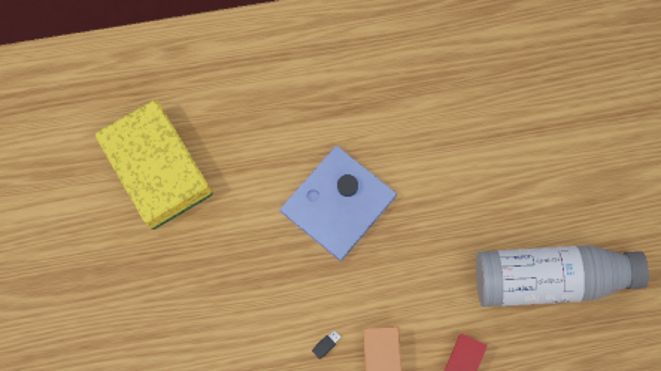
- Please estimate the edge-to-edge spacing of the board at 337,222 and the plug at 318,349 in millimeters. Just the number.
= 56
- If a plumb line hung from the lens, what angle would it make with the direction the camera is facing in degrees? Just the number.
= 16
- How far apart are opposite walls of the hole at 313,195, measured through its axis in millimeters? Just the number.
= 11
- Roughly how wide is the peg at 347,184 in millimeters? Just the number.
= 18
